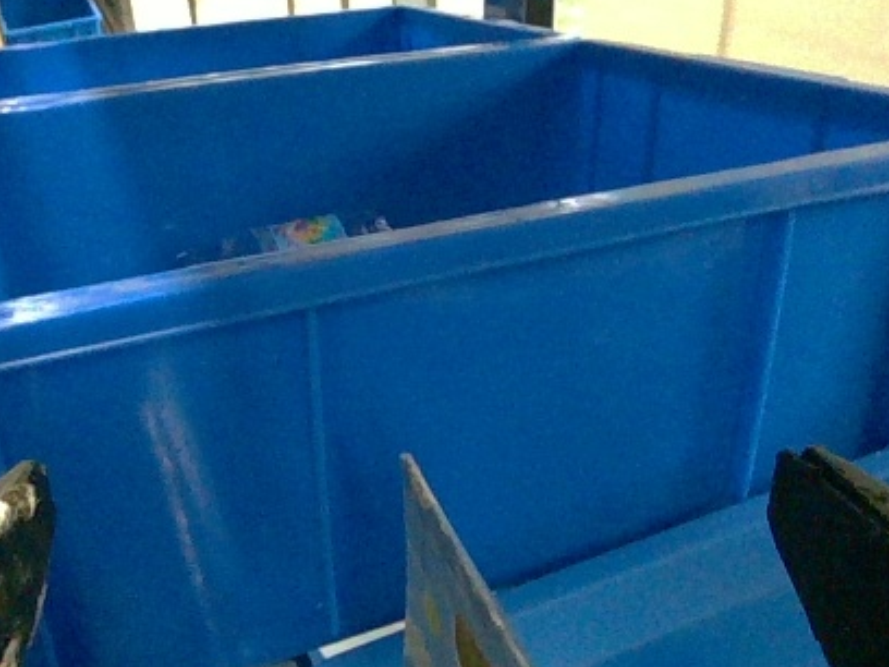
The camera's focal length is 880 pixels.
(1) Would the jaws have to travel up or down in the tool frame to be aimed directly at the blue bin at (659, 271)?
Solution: down
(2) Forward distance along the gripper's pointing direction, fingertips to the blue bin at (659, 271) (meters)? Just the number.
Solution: 0.204
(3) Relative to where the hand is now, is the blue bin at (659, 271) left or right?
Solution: right
